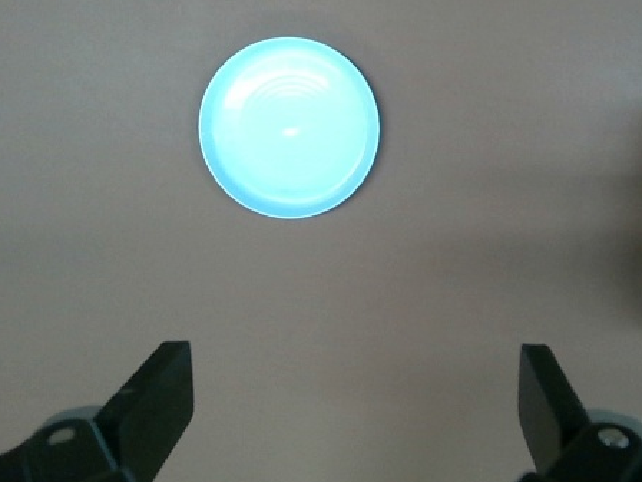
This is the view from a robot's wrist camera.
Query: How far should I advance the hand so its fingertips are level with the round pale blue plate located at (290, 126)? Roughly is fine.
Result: 0.42 meters
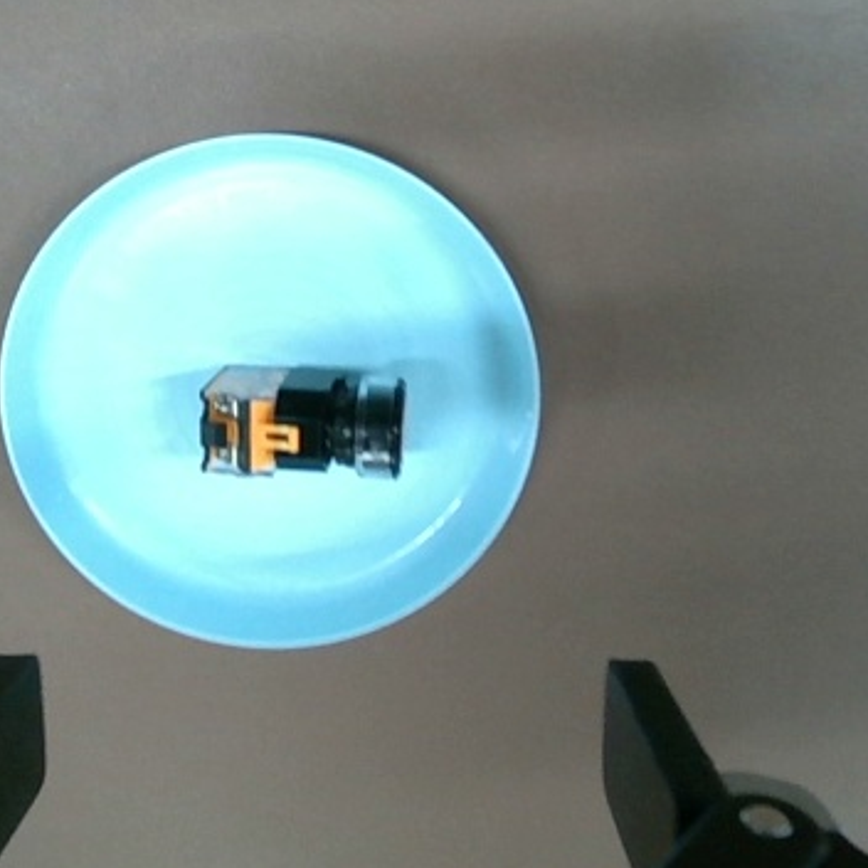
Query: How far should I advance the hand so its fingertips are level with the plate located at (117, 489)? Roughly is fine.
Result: 0.18 meters
